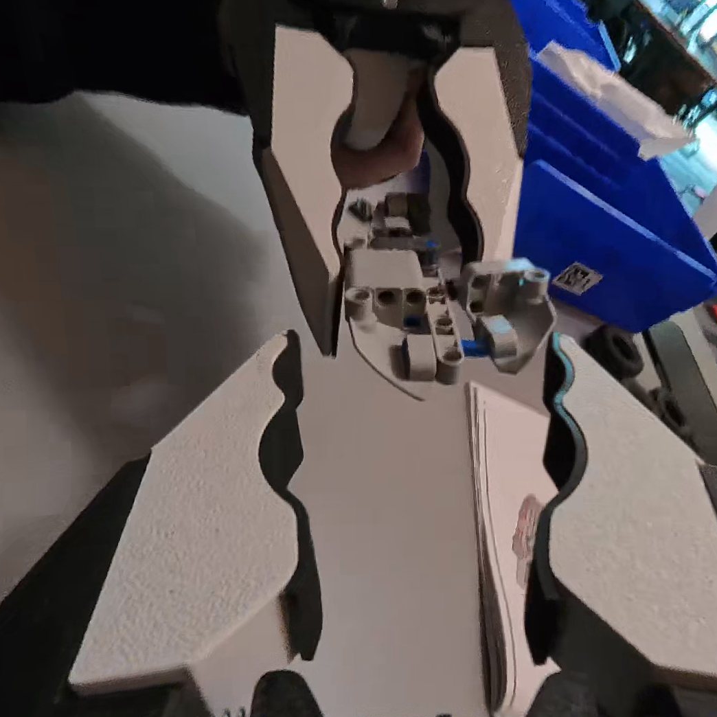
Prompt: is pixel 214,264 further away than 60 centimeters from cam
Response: no

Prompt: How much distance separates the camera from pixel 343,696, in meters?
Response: 0.216 meters

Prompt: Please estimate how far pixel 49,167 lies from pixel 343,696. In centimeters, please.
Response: 27.5 centimeters

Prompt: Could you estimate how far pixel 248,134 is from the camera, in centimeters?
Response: 38.9 centimeters

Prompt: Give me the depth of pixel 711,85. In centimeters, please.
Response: 298.6 centimeters

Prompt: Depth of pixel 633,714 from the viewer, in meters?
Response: 0.060 meters

